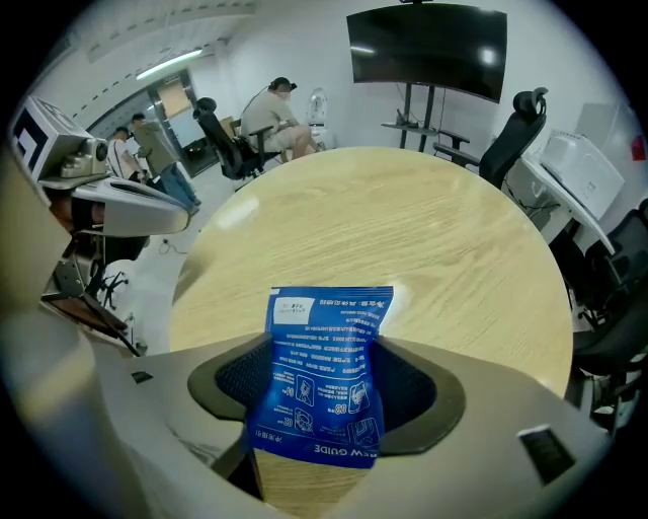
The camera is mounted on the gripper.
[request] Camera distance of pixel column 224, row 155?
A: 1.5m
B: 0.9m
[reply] A: 1.5m
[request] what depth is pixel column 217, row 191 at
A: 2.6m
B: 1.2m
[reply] A: 2.6m
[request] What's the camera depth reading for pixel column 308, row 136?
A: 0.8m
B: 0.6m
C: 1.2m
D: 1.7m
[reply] D: 1.7m
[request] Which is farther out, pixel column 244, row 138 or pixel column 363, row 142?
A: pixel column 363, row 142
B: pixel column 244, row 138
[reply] A: pixel column 363, row 142
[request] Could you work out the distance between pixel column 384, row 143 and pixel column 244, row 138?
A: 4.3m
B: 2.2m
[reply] B: 2.2m
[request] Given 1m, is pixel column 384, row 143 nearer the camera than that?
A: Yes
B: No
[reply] B: No
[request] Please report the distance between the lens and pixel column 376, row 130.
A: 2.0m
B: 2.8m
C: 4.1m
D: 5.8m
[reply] A: 2.0m
